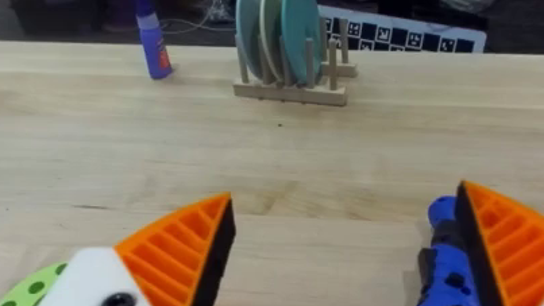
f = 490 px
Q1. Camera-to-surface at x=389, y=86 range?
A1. 0.56 m

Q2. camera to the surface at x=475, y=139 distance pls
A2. 0.47 m

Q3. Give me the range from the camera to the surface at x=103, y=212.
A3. 0.43 m

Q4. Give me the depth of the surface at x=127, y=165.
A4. 0.48 m

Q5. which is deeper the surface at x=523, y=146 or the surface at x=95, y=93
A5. The surface at x=95, y=93

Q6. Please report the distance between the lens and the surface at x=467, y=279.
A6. 0.29 m

